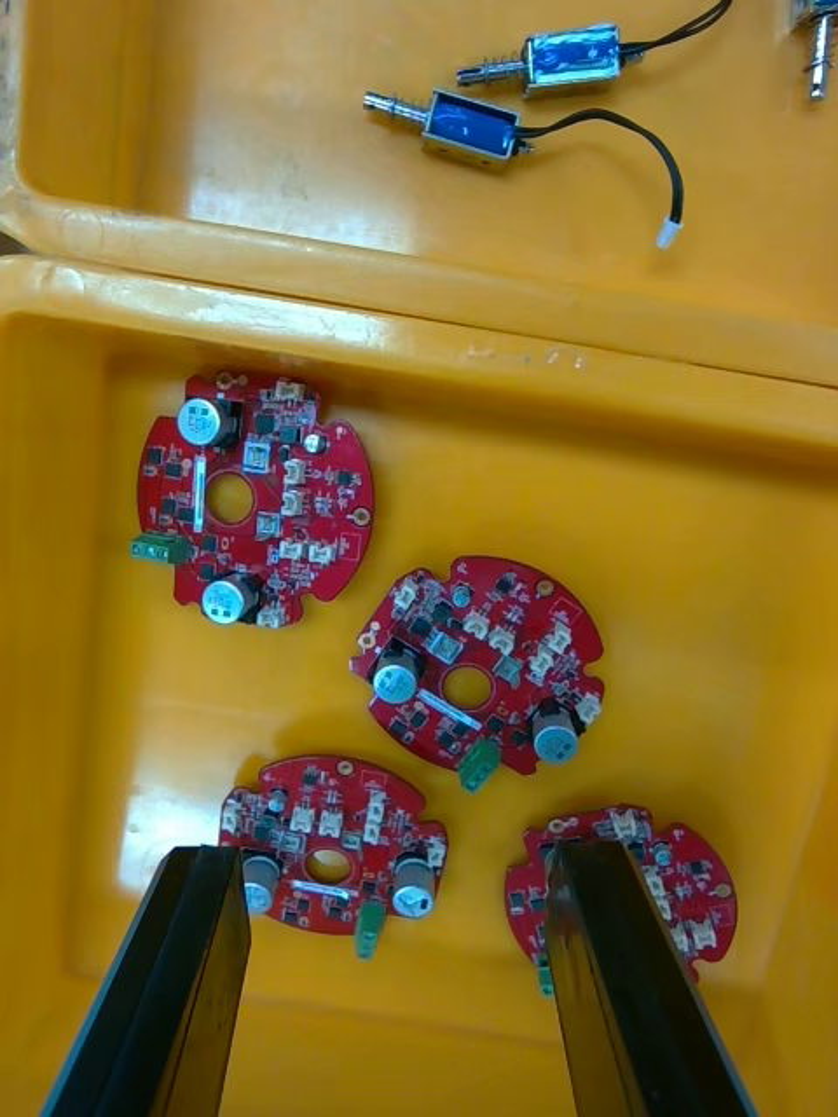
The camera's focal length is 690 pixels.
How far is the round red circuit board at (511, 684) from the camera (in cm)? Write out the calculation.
True size ≈ 8.8 cm
Endpoints: (384, 600), (582, 731)
Size in the image = √((582 − 384)² + (731 − 600)²) = 237 px
Distance from the camera = focal length × true size ÷ size in the image = 690 × 8.8 ÷ 237 = 25.6 cm
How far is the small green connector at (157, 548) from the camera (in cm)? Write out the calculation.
True size ≈ 2.0 cm
Endpoints: (131, 546), (188, 551)
Size in the image = √((188 − 131)² + (551 − 546)²) = 57 px
Distance from the camera = focal length × true size ÷ size in the image = 690 × 2.0 ÷ 57 = 24.2 cm
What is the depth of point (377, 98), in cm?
22.9
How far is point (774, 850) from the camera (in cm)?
28.2
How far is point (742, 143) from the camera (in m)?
0.235
